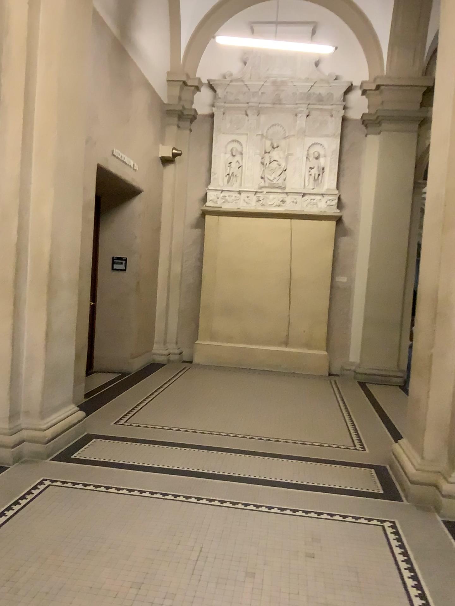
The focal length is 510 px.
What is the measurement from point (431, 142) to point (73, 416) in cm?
377

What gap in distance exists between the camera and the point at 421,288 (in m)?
3.93

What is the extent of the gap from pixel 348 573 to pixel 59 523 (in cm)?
164

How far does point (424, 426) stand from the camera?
12.0 feet

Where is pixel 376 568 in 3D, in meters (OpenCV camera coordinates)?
(0.79, 1.42, 2.69)

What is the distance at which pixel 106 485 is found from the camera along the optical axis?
349cm

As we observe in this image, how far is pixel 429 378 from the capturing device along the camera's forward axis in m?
3.64

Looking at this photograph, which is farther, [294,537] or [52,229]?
[52,229]

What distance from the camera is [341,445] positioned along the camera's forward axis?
4570 millimetres

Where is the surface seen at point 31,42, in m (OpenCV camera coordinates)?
(-1.49, -1.95, 3.81)

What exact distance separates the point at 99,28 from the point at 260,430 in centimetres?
404

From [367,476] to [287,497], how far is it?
2.74 ft

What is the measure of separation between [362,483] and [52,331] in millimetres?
2720

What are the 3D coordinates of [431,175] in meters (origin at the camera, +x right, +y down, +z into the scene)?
(1.55, -0.96, 3.87)

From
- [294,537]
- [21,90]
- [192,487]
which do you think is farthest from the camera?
[21,90]

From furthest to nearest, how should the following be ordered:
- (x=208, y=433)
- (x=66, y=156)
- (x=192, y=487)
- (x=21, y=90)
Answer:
(x=208, y=433)
(x=66, y=156)
(x=21, y=90)
(x=192, y=487)

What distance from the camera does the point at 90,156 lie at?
177 inches

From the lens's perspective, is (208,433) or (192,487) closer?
(192,487)

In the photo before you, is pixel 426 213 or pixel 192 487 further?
pixel 426 213

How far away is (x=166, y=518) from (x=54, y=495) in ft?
2.57

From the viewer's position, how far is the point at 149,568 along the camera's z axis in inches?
101

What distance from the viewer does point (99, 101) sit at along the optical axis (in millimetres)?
4668

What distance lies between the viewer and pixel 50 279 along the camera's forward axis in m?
4.03
